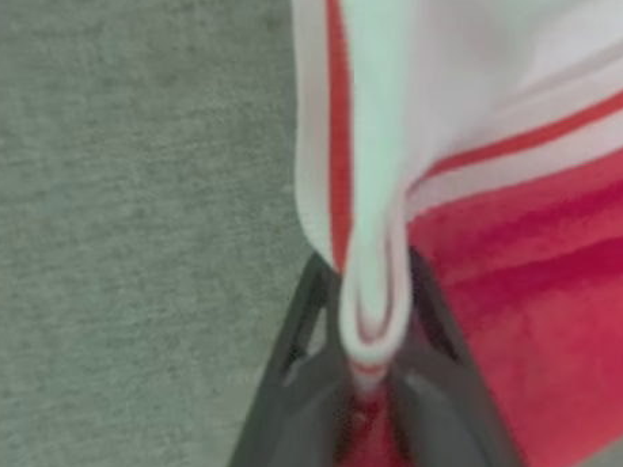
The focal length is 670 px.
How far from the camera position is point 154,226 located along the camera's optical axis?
115mm

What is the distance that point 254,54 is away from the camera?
10.4cm

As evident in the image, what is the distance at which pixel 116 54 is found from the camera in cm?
10.4

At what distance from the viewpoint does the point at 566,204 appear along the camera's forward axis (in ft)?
0.35

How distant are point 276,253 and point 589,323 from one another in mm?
55

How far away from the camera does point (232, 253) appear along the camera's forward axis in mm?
117

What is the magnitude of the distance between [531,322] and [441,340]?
3.7 centimetres

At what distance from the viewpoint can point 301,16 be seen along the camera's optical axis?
3.85 inches

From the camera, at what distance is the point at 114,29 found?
103 mm

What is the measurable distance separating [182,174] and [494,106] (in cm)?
5.1

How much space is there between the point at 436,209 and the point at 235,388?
5.3cm

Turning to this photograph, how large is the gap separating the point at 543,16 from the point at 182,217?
6.6cm

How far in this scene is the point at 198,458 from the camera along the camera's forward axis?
13.6 cm

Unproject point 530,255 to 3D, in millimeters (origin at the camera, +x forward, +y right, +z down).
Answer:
(111, 37, 4)

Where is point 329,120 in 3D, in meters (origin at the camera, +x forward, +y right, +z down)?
(0.102, 0.003, -0.018)

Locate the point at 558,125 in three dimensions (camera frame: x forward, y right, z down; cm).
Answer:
(10.0, 3.9, -1.7)

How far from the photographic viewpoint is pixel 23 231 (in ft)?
0.38
